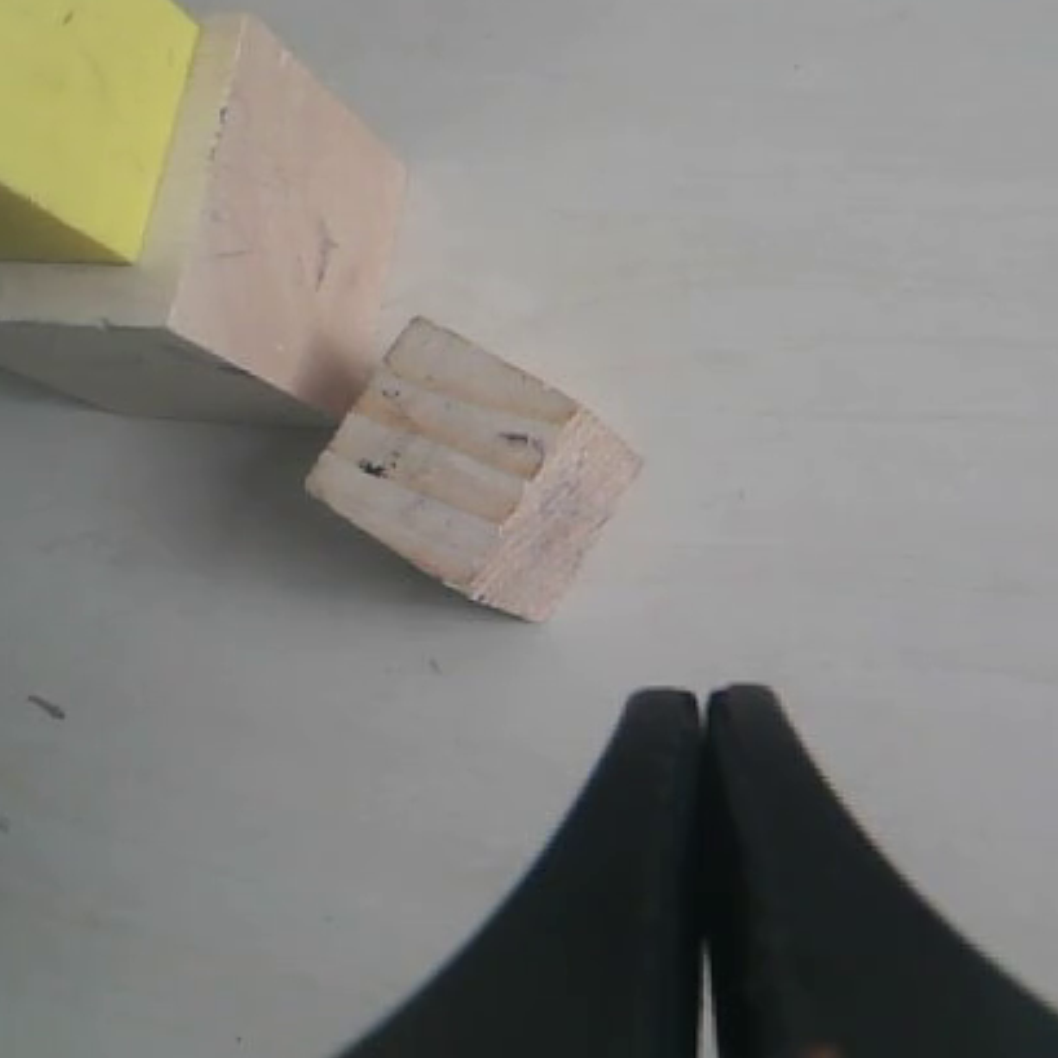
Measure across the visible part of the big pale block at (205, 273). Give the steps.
True size ≈ 11.1 cm
Edges: (59, 390), (377, 137)
Size in pixels = √((377 - 59)² + (390 - 137)²) = 406 px
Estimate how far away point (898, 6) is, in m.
0.345
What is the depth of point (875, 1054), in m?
0.063
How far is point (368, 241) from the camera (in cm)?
35.4
